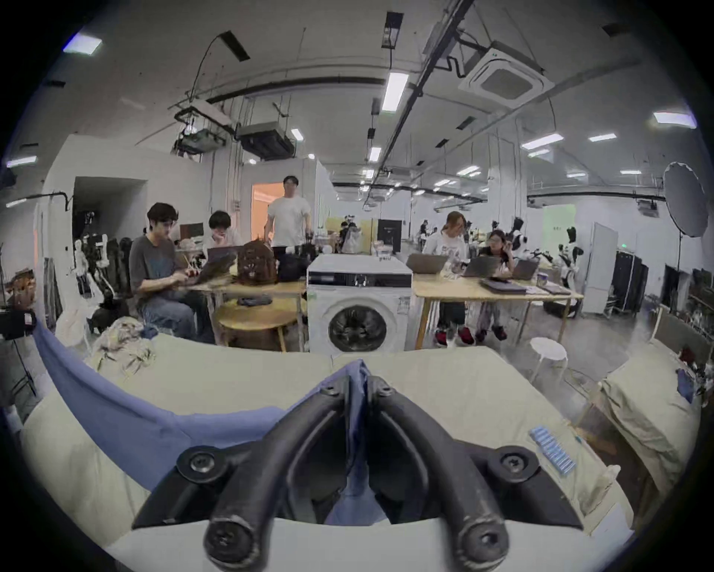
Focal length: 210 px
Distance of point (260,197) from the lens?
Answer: 539 centimetres
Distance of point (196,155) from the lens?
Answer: 400 centimetres
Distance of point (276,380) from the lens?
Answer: 65 centimetres
